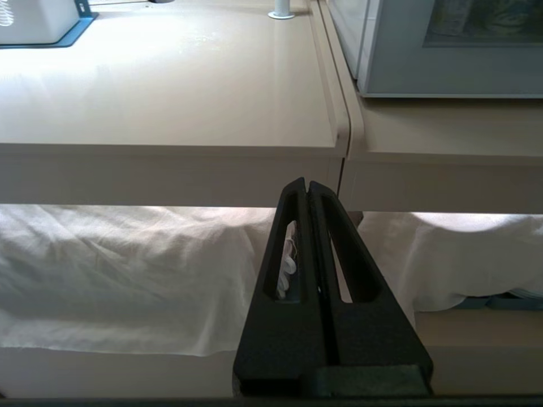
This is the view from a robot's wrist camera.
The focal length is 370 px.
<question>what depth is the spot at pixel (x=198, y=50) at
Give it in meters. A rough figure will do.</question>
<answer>around 0.63 meters</answer>
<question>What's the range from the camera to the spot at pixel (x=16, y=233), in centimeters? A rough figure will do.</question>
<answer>around 76 centimeters</answer>
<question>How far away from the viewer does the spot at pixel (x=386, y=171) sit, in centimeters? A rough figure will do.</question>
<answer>around 44 centimeters</answer>
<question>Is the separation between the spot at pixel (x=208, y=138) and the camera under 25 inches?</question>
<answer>yep</answer>
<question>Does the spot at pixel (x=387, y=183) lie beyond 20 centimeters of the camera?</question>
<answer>yep</answer>
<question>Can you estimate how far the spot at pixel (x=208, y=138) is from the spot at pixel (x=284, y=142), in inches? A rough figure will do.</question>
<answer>around 3 inches</answer>
